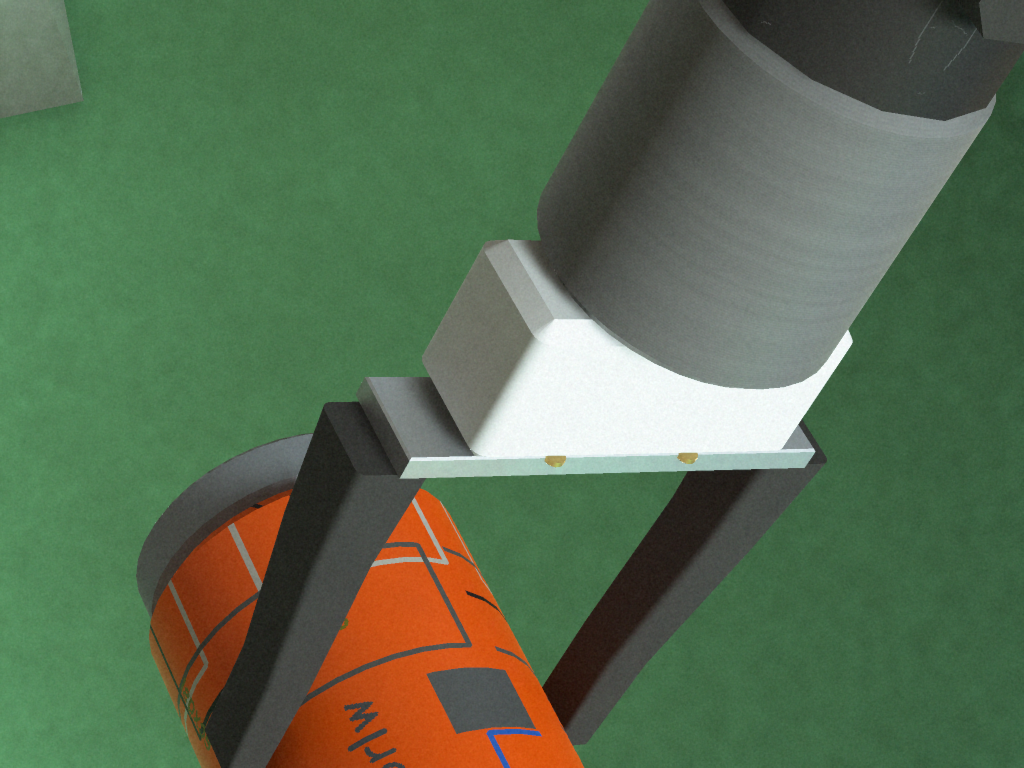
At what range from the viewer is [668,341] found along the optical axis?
1.840ft

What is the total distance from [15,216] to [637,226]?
4.557 ft

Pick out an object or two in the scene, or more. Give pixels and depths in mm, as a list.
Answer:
- jar (390,655): 653 mm

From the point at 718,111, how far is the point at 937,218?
4.525 ft

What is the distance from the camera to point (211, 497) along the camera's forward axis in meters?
0.689

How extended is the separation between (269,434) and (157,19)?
0.296 metres

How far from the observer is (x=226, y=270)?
188.5 cm

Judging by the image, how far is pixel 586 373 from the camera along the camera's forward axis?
0.576 m

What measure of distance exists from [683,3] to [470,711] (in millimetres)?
182

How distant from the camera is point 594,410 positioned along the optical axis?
23.08 inches

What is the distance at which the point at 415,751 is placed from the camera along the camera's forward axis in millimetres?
638

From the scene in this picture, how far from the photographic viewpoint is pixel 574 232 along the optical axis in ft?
1.857

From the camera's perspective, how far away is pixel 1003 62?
53.4 cm

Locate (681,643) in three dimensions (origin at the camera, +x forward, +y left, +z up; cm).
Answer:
(180.7, -10.3, -15.8)

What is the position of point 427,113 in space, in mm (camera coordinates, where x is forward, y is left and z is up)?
(1918, 55, 175)

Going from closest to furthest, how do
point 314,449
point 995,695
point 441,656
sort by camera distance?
point 314,449 → point 441,656 → point 995,695

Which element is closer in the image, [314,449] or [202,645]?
[314,449]

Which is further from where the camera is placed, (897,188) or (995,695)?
(995,695)
